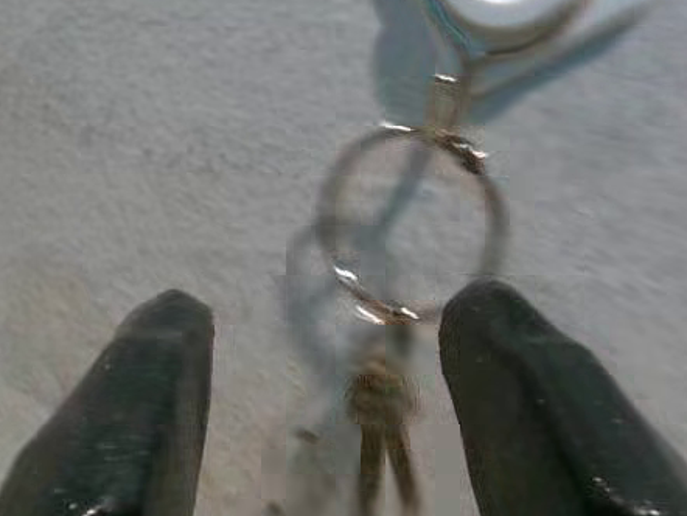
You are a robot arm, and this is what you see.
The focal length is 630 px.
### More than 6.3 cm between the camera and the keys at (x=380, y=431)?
yes

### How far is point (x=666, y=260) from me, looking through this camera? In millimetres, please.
116

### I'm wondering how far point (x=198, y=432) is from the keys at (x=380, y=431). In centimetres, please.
7.2

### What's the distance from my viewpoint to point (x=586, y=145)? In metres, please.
0.118

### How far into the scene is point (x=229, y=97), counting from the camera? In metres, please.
0.147

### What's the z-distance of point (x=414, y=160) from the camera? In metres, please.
0.131

